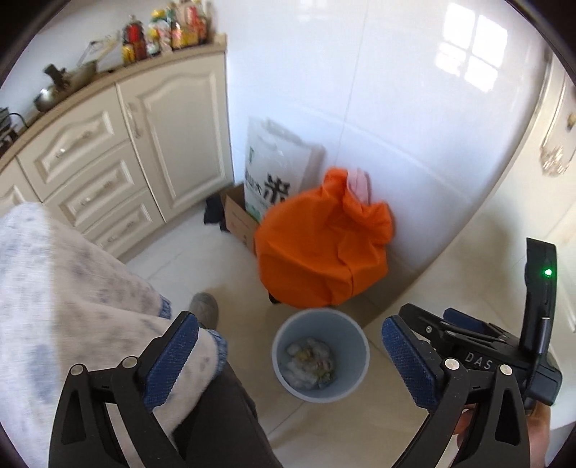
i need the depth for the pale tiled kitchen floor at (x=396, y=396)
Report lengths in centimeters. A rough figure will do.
The camera is 64 centimeters from the pale tiled kitchen floor at (x=396, y=396).
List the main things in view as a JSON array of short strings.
["black gripper", "orange bag", "round pale bin", "white plastic bag", "cardboard box", "cream cupboards", "table with a pale cloth", "tiled floor", "bottles on the worktop"]
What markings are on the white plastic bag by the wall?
It has dark printed markings on its front.
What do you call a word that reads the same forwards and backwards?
A palindrome
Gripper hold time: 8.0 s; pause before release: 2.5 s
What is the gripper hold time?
8.0 s
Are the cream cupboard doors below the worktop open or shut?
Shut
